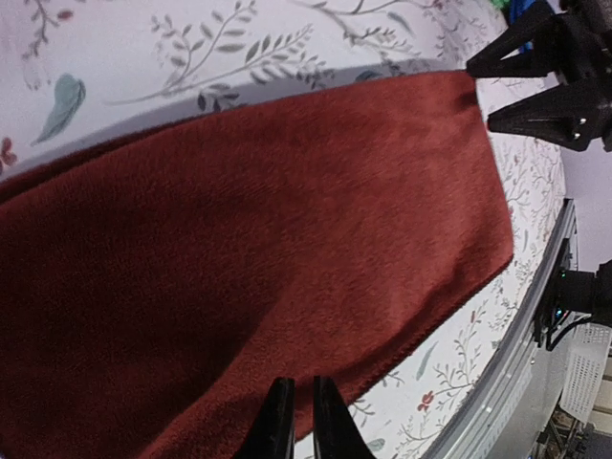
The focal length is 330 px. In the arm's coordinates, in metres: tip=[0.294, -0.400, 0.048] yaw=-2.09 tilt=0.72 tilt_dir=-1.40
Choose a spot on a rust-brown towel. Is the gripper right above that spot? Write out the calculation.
Rust-brown towel: at (192, 262)
Spot straight below the gripper: (260, 358)
Error right in the picture ~ -0.025 m
Error up in the picture ~ 0.039 m
Picture right, in the arm's axes = (cos(yaw), sin(yaw)) = (cos(-2.09), sin(-2.09)) = (-0.496, -0.868)
Picture up, in the arm's axes = (-sin(yaw), cos(yaw)) = (0.868, -0.496)
Move = error right * picture right + error up * picture up = -0.025 * (-0.496, -0.868) + 0.039 * (0.868, -0.496) = (0.046, 0.002) m
Target = tip + move = (0.294, -0.400) + (0.046, 0.002) = (0.340, -0.398) m
Length of the move = sqrt(0.046**2 + 0.002**2) = 0.046 m
Lined up (within 0.02 m)? 0.046 >= 0.02, so no
